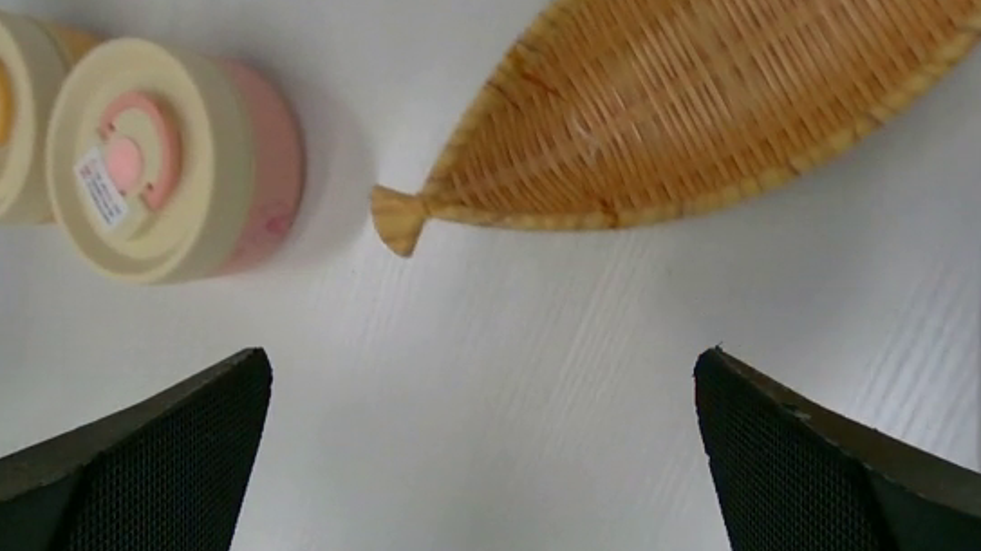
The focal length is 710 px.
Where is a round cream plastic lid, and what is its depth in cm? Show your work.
Pixel: (147, 150)
Opposite edges: (149, 42), (149, 280)
Size in the image = 280 - 42 = 238 px
Physical size ≈ 10.9 cm
Depth = focal length · physical size / size in the image = 710 · 10.9 / 238 = 32.5 cm
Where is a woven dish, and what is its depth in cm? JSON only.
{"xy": [777, 13], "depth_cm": 24.4}
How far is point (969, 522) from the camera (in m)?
0.06
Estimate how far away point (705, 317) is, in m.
0.28
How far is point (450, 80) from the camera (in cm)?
32.5
